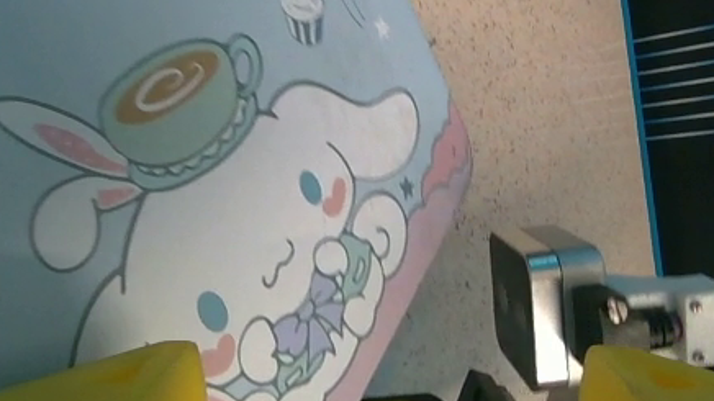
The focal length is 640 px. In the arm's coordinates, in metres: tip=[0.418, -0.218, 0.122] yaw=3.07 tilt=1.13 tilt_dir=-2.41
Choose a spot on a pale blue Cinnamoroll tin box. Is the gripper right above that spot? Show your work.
Pale blue Cinnamoroll tin box: at (185, 79)
Going straight down, the gripper lands at: (226, 362)
Error right in the picture ≈ -0.015 m
Error up in the picture ≈ 0.048 m
Picture right, in the arm's axes = (cos(yaw), sin(yaw)) = (cos(3.07), sin(3.07)) = (-0.997, 0.072)
Picture up, in the arm's axes = (-sin(yaw), cos(yaw)) = (-0.072, -0.997)
Move = error right × picture right + error up × picture up = -0.015 × (-0.997, 0.072) + 0.048 × (-0.072, -0.997) = (0.011, -0.049) m
Target = tip + move = (0.418, -0.218) + (0.011, -0.049) = (0.429, -0.267) m
Distance to move = √(0.011² + (-0.049)²) = 0.050 m
Lined up (within 0.02 m)? 0.050 ≥ 0.02, so no
